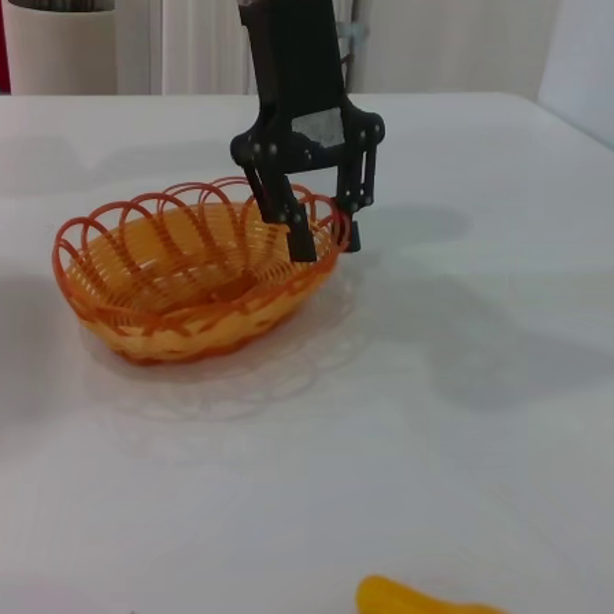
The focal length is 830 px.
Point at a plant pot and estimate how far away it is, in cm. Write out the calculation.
Location: (62, 52)
Edges: (7, 43), (114, 43)
Size in the image = 114 - 7 = 107 px
True size: about 28.6 cm
Depth = focal length * true size / size in the image = 830 * 28.6 / 107 = 221.9 cm
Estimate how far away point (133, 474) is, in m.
0.352
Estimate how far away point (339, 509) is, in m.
0.340
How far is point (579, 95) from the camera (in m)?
0.809
